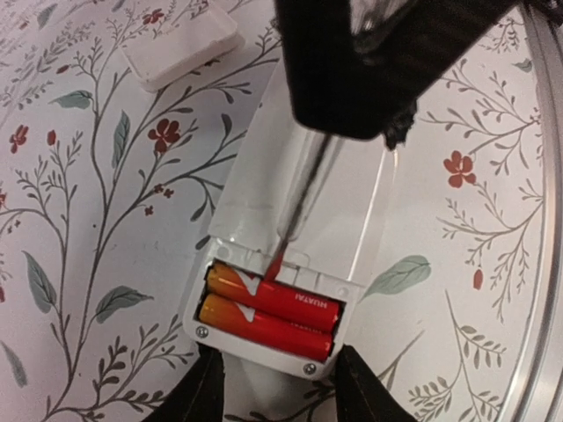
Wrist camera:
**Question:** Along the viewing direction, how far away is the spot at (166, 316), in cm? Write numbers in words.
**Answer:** ten centimetres

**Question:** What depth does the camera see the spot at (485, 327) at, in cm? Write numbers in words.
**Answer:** ten centimetres

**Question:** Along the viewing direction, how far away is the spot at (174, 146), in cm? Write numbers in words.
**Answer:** twelve centimetres

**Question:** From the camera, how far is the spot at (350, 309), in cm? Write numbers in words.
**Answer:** nine centimetres

